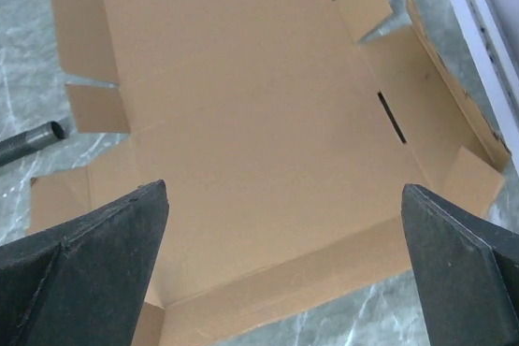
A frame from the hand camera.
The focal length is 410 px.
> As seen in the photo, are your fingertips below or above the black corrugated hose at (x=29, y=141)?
below
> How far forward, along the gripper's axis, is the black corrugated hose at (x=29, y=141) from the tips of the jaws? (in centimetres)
20.0
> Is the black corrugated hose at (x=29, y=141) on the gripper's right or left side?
left
